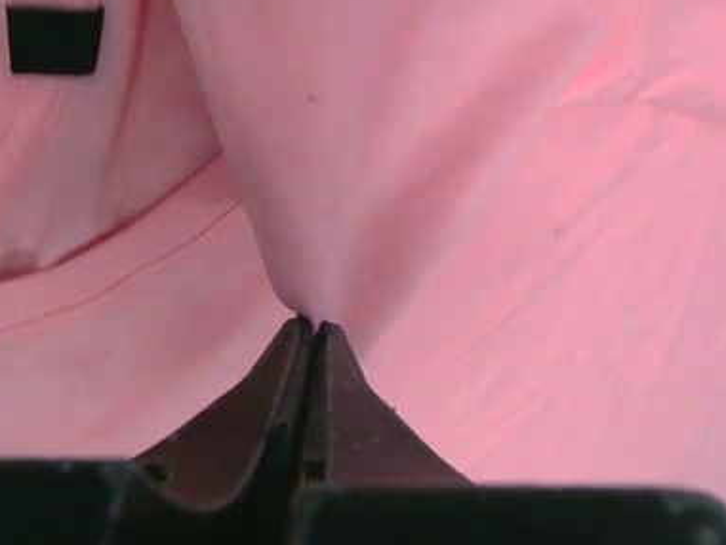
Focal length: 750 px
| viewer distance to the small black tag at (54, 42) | 17.5 centimetres |
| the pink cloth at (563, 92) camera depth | 25.0 centimetres |
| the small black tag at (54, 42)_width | 2.1 centimetres |
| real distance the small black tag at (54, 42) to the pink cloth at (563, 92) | 16.1 centimetres |
